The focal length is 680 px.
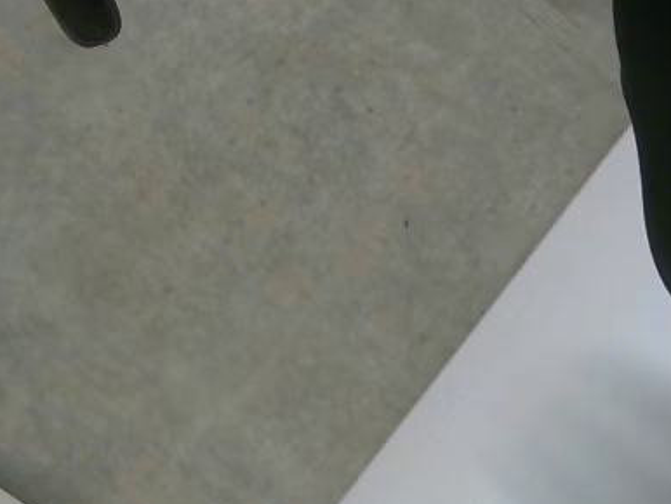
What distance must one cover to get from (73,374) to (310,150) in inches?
10.19

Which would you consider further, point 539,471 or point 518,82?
point 518,82

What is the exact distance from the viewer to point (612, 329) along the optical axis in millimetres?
419

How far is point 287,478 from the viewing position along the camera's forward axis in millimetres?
580

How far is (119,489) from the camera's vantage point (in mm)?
570

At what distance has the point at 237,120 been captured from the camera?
540 mm

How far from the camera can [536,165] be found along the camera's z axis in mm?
564

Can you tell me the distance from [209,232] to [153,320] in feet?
0.274

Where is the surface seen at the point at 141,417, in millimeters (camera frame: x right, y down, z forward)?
(-155, 133, 564)

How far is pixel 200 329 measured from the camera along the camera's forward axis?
55.9cm

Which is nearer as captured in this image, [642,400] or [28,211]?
[642,400]

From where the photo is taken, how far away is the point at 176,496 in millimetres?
574

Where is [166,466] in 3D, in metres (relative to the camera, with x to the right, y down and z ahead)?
(-0.137, 0.173, 0.571)

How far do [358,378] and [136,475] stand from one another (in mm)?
195

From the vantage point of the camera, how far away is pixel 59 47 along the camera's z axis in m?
0.522

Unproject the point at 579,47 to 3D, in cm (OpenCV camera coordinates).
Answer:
(20.5, -17.2, 55.5)

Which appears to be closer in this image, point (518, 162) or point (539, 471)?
point (539, 471)

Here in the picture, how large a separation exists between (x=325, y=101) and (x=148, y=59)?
142 millimetres

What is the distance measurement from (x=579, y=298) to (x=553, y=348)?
0.134 ft

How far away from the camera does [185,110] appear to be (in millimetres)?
535

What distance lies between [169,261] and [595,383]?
32.8cm
